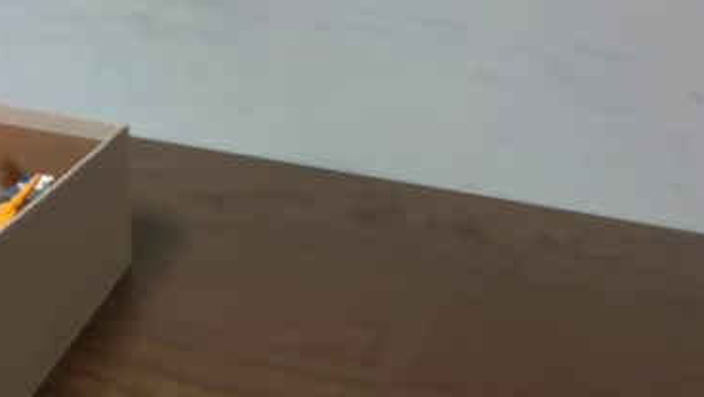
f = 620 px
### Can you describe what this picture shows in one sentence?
It shows part of an open-topped box holding some items, including something orange, on a dark brown wood-look surface with a pale greyish area behind it.

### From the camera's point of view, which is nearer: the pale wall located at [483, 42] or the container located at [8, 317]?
container

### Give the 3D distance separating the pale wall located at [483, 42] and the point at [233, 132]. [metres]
0.251

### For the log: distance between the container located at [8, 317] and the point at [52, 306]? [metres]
0.043

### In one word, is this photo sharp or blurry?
Blurry

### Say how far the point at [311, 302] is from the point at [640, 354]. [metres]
0.227

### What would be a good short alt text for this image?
An open box with a few colourful items inside sits at the left of a mostly bare brown surface.

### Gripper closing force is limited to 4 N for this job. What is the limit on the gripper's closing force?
4 N

